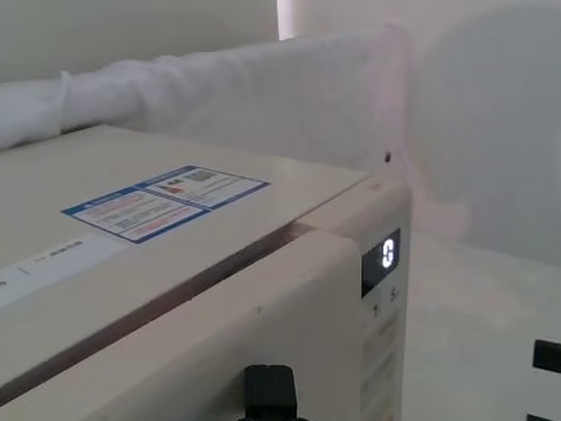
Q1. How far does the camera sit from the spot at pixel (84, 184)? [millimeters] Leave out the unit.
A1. 295

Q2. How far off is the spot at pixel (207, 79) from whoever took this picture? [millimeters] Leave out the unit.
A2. 546

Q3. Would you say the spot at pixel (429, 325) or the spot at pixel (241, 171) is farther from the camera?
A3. spot at pixel (429, 325)

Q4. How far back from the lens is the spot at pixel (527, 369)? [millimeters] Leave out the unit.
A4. 528

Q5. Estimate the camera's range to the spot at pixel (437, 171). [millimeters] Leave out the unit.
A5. 938

